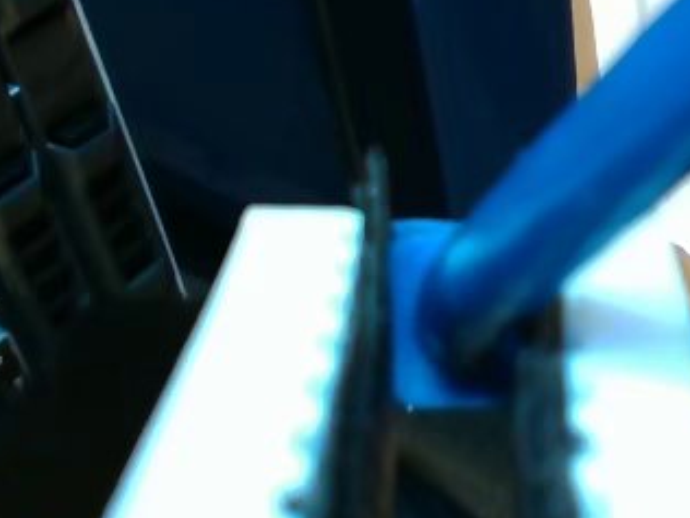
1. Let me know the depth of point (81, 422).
0.083 metres
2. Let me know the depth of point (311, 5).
0.518 metres
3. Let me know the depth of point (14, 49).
0.394 metres
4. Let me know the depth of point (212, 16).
0.587 metres
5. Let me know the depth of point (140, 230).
0.450 metres
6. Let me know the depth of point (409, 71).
0.548 metres
